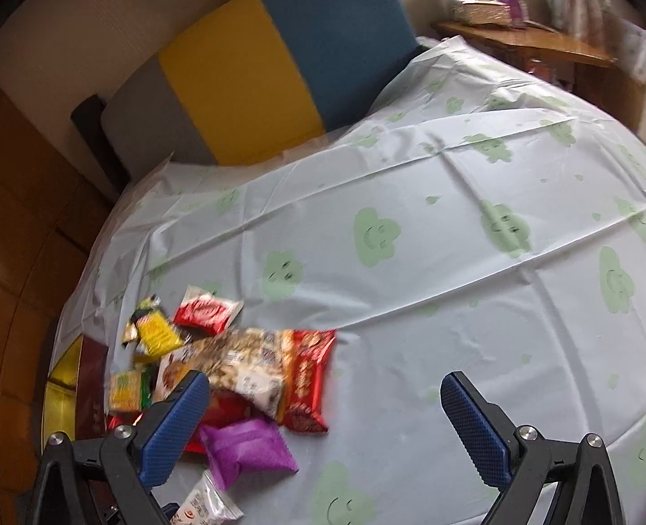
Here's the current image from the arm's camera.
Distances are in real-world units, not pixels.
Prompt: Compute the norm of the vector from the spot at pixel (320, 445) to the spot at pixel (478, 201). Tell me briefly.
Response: Straight line: 253 mm.

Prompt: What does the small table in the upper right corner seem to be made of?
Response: Wood

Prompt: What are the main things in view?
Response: Snack packets, patterned sheet, open box, gripper fingers, wooden table

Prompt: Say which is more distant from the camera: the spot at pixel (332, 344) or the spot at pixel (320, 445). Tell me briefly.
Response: My answer is the spot at pixel (332, 344).

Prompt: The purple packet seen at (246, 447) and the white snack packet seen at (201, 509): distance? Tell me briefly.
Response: ~103 mm

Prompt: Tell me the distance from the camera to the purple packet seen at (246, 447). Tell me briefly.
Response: Maybe 155 mm.

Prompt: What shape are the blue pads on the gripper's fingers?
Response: Roughly rectangular

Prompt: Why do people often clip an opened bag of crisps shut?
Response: Keeping the air out helps stop the crisps from going soft and stale.

